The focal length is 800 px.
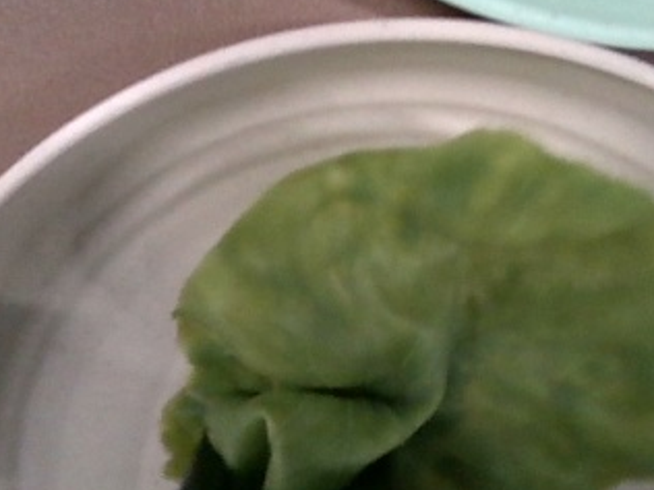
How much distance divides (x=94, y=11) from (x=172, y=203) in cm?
3.9

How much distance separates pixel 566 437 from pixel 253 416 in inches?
2.11

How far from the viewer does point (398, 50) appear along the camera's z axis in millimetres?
120

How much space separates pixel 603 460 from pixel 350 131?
0.234ft

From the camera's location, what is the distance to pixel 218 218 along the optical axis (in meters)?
0.147

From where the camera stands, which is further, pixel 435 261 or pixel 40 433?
pixel 40 433

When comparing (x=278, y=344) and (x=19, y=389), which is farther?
(x=19, y=389)

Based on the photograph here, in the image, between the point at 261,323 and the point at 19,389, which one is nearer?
the point at 261,323

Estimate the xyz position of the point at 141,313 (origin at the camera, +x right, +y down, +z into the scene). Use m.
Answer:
(-0.034, 0.013, 0.152)

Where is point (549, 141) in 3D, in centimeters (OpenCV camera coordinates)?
(3.7, -1.7, 13.3)

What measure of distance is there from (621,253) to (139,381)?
91mm

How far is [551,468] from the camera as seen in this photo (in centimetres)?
13.9

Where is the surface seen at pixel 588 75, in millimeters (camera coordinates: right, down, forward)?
(40, -26, 121)

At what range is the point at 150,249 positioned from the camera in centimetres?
14.7

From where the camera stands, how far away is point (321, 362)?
0.133m

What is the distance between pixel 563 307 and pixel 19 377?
101mm

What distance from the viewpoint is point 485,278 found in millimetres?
135

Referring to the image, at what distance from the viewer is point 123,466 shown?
16.1 centimetres

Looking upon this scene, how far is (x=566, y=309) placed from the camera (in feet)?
0.443

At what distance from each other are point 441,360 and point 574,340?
0.023 m

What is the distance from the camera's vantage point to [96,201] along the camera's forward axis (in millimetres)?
140
